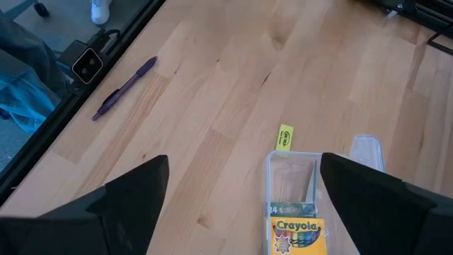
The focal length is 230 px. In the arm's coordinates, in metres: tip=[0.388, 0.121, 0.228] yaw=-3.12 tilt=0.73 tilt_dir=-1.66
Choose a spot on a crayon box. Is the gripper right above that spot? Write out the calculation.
Crayon box: pixel (297, 234)
Spot straight below the gripper: (214, 198)
Offset right in the picture ≈ 0.104 m
Offset up in the picture ≈ -0.044 m
Picture right, in the arm's axes = (cos(yaw), sin(yaw)) = (cos(-3.12), sin(-3.12)) = (-1.000, -0.022)
Picture up, in the arm's axes = (-sin(yaw), cos(yaw)) = (0.022, -1.000)
Move = offset right · picture right + offset up · picture up = 0.104 · (-1.000, -0.022) + (-0.044) · (0.022, -1.000) = (-0.105, 0.042) m
Goal = tip + move = (0.388, 0.121) + (-0.105, 0.042) = (0.283, 0.163) m
Distance to move = √((-0.105)² + 0.042²) = 0.113 m
Lined up (within 0.02 m)? 0.113 ≥ 0.02, so no
